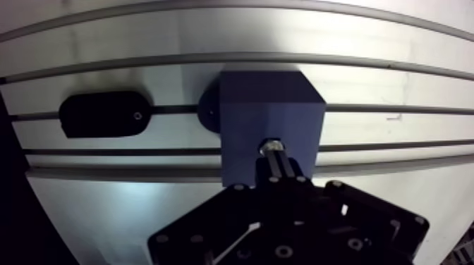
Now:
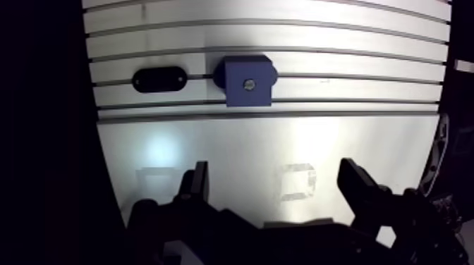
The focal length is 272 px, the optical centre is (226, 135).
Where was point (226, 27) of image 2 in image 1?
[224, 14]
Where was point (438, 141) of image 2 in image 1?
out of view
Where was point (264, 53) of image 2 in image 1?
[299, 68]
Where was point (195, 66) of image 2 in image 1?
[165, 90]
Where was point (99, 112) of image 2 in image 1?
[28, 157]
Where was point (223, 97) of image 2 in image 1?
[217, 144]
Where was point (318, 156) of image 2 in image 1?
hidden
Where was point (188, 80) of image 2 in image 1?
[154, 115]
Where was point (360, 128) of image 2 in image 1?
[424, 183]
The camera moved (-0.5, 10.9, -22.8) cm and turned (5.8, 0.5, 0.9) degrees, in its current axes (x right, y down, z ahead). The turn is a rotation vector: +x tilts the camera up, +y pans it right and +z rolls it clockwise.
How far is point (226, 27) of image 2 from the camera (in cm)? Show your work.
Match in image 1: (224, 14)
Lens distortion: too large to triangulate
Depth by eye ≈ 45.2 cm
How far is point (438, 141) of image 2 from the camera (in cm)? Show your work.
Match in image 1: out of view, so can't triangulate
Depth by eye ≈ 54.9 cm
